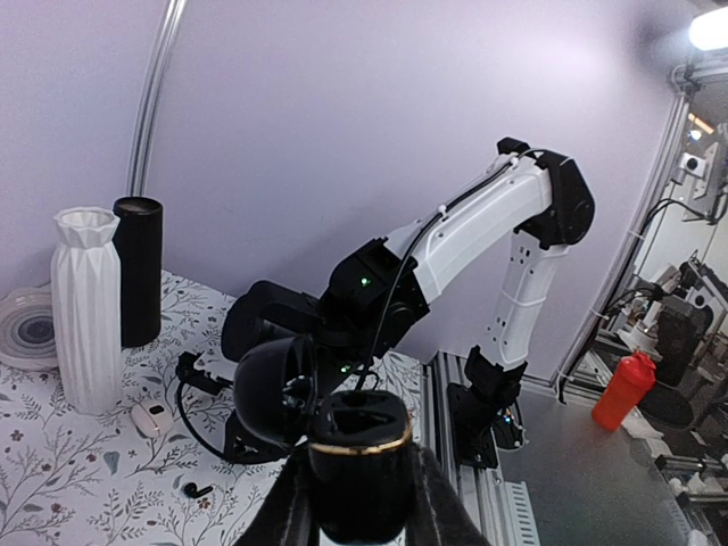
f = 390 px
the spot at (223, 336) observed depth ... 310 millimetres
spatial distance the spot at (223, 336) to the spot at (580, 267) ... 680 millimetres
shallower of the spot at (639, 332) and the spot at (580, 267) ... The spot at (580, 267)
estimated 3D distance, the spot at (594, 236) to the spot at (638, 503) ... 514 millimetres
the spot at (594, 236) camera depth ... 672 millimetres
